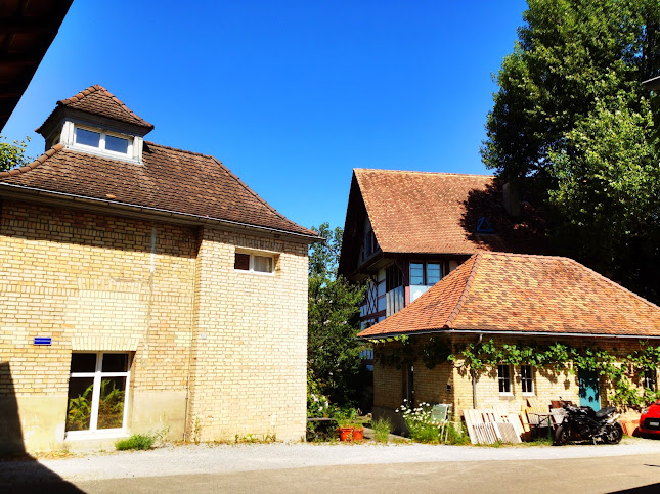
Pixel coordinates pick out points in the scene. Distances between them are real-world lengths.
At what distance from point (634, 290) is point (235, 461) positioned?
19.1 meters

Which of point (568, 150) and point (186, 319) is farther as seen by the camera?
point (568, 150)

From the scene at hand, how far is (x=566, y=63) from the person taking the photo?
20.3m

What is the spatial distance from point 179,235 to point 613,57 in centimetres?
1893

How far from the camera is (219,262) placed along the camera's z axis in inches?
481

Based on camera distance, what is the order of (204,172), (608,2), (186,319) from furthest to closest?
(608,2), (204,172), (186,319)

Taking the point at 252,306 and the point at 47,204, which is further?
the point at 252,306

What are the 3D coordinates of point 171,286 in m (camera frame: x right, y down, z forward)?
(-3.72, 0.94, 11.77)

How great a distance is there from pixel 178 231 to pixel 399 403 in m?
9.29

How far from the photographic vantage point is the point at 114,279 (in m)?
11.0

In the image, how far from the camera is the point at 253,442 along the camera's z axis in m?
11.6

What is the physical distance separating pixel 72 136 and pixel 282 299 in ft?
21.2

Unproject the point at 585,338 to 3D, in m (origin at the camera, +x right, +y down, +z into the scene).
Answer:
(7.58, 2.70, 14.88)

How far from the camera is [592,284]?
17.3 meters

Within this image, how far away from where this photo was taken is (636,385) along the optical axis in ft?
50.2

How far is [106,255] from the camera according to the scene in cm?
1101

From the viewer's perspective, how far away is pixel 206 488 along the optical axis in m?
7.41

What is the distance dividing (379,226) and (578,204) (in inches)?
318

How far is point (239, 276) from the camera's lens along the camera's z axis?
41.2ft

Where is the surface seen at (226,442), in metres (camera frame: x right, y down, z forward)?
(-2.34, 4.43, 11.38)

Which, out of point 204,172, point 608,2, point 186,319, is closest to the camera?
point 186,319

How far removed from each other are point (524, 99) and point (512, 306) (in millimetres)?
10986

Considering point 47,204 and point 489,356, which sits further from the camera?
point 489,356
